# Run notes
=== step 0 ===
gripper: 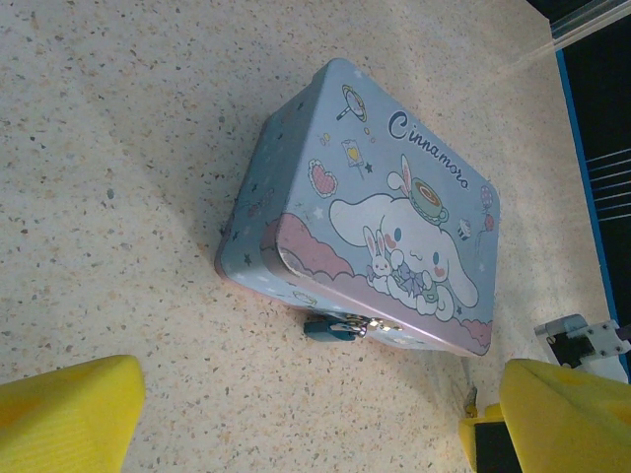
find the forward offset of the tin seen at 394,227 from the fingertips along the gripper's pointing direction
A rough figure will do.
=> It's 13 centimeters.
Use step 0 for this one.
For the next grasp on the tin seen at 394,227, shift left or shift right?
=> From what I can see, right.
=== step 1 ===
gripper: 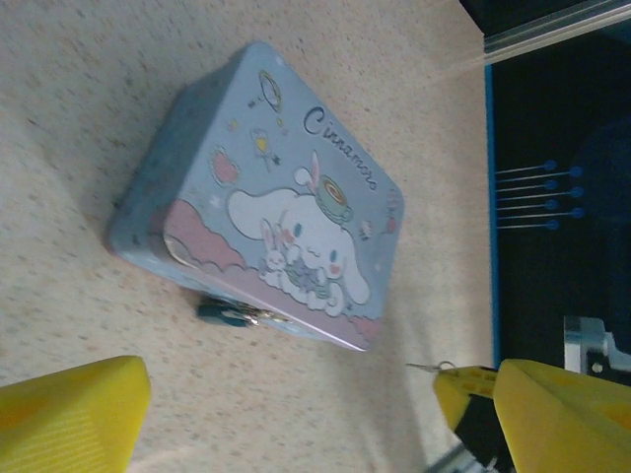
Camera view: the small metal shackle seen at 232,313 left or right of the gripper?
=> Looks like left.
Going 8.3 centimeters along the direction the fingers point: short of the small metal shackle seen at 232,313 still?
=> Yes.
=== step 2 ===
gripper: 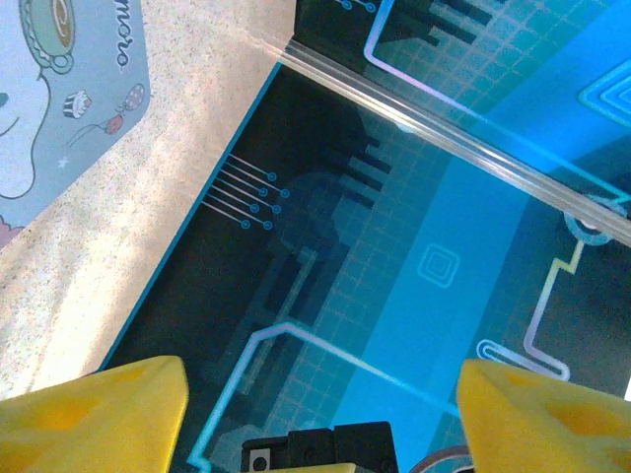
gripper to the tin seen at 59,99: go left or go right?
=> Going by the photo, left.
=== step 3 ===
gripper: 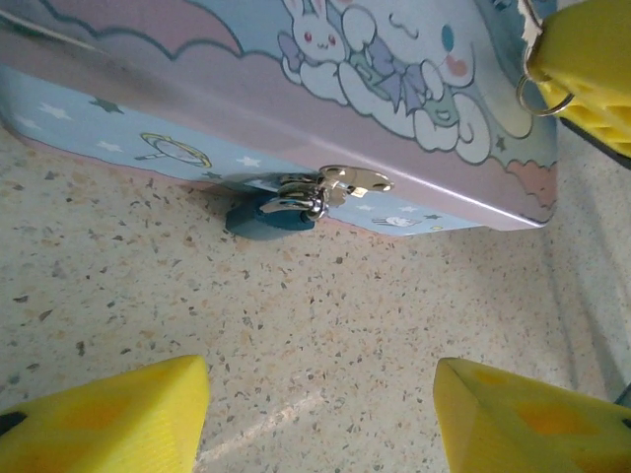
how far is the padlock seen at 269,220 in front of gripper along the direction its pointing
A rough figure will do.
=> Still 5 centimeters.
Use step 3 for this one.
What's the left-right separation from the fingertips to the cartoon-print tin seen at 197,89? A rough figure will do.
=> About 2 centimeters to the left.
